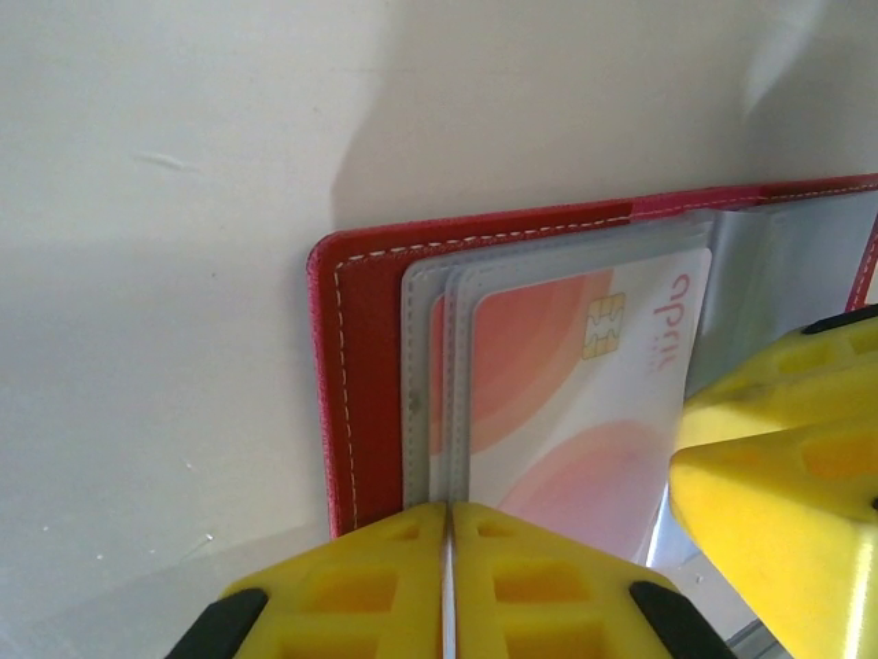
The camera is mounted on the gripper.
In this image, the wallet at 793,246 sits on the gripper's right.
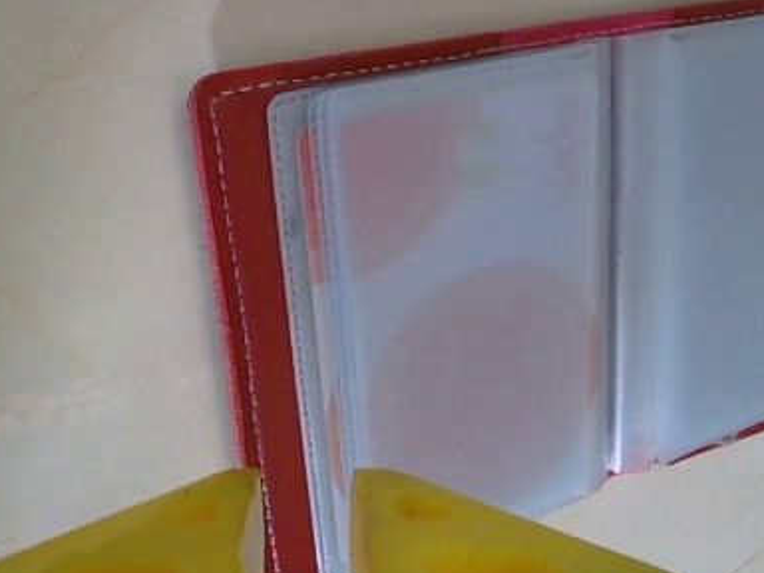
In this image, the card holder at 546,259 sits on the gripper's right.
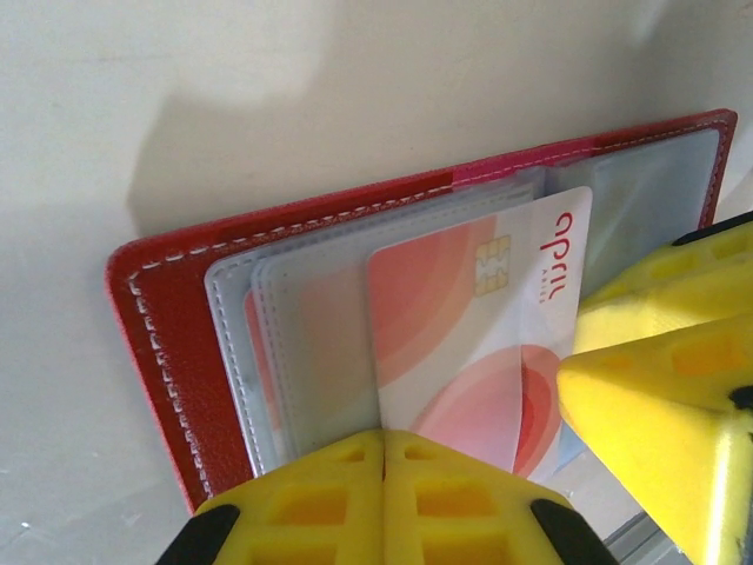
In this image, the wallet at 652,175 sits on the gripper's right.
